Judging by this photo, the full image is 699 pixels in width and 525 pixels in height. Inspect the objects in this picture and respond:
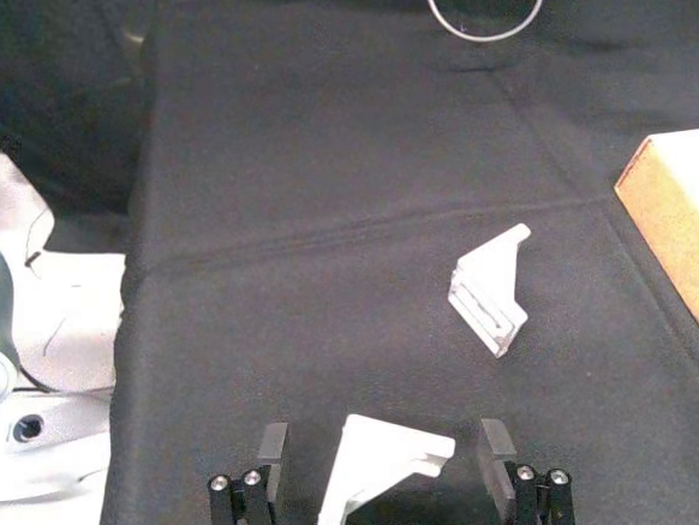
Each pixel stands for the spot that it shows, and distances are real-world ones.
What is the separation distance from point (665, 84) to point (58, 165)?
3.716ft

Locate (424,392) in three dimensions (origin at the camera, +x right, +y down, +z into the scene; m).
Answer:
(0.034, 0.058, 0.212)

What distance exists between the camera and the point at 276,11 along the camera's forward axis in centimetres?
37.9

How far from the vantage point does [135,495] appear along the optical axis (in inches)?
7.39

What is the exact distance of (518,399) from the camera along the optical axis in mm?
210

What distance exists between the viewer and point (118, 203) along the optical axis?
116.7 cm

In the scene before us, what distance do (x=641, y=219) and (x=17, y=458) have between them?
0.688 m

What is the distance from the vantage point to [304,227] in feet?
0.859

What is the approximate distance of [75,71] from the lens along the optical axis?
86.3cm

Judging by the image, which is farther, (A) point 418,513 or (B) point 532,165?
(B) point 532,165

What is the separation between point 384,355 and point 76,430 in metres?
0.592

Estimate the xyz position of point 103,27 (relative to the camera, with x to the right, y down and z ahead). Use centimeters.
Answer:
(-41.8, -40.1, 80.4)

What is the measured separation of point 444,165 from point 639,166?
105mm

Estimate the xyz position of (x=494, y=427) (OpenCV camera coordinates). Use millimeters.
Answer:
(47, 54, 152)

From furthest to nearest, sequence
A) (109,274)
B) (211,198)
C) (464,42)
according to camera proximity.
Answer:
(109,274) > (464,42) > (211,198)

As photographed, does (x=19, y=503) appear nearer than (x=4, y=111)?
Yes

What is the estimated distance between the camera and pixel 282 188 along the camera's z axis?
0.277m

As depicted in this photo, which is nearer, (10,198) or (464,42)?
(464,42)

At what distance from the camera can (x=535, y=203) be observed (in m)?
0.274

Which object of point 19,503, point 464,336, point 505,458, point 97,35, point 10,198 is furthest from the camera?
point 10,198

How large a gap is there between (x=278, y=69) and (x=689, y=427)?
12.58 inches

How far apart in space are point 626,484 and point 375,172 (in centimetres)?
19.9

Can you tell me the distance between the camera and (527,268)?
0.250m
